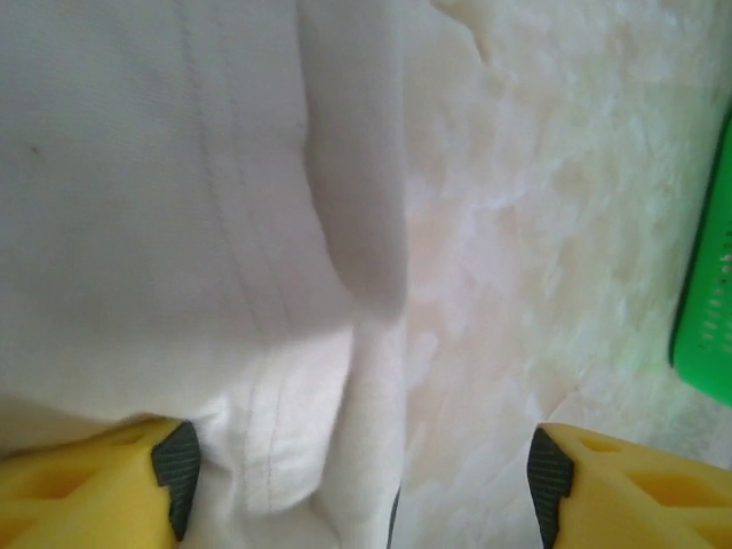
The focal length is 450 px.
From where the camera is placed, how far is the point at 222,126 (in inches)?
3.61

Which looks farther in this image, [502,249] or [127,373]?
[502,249]

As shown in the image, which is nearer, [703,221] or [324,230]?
[324,230]

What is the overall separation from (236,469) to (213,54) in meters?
0.094

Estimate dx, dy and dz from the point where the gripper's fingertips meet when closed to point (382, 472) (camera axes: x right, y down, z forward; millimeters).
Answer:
(7, 28, 49)

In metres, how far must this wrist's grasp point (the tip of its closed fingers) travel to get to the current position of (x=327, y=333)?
0.034

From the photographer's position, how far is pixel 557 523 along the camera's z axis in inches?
3.49

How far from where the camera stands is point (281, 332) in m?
0.111

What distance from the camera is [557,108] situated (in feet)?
0.536

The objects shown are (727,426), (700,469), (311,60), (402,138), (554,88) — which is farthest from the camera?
(727,426)

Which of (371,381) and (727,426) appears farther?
(727,426)

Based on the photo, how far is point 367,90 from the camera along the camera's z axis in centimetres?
11.2

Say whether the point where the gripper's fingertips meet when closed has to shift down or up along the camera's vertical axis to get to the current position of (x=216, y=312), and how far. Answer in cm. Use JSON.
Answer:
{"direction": "up", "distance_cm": 2.7}

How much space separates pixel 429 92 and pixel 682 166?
20.7 centimetres

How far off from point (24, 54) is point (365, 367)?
0.102 metres

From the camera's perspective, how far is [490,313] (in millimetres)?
165

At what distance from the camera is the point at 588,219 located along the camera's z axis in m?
0.196

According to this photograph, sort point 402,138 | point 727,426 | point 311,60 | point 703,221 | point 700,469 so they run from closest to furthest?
point 700,469 < point 311,60 < point 402,138 < point 703,221 < point 727,426

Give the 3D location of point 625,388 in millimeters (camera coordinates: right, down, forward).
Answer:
(162, 67, 270)

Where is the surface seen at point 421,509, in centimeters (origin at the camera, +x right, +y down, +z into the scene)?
(2.3, 8.5, 16.5)

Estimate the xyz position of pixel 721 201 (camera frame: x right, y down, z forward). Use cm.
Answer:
(22.7, -4.8, 27.8)

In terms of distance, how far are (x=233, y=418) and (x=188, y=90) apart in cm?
7.2

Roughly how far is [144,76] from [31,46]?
0.055 ft

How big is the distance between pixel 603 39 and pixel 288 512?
0.661ft

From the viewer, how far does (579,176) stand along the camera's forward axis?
0.602 ft

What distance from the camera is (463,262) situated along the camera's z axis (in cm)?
15.0

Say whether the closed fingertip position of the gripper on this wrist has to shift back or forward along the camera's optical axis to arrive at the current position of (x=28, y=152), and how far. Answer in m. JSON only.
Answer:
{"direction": "back", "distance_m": 0.020}
